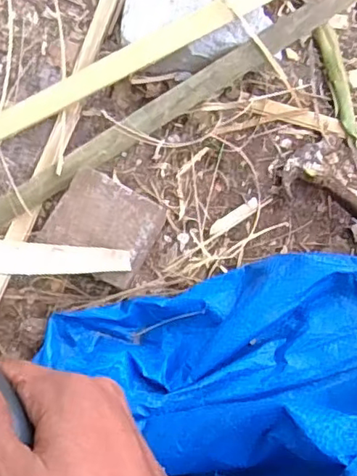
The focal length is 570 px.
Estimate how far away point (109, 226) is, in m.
0.592
